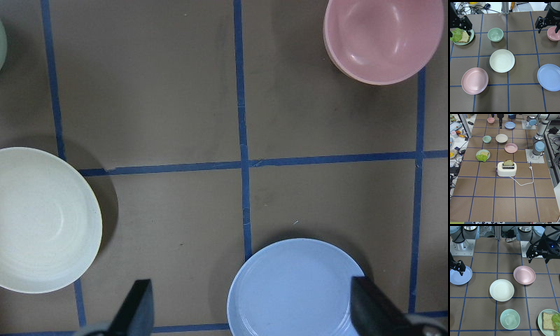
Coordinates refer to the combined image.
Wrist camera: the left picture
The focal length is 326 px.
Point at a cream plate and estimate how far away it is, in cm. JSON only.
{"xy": [43, 220], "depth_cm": 44.8}
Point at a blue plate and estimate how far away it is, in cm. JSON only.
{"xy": [297, 290], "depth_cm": 46.8}
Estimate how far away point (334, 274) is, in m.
0.464
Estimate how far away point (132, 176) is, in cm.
44.5
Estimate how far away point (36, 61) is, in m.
0.423
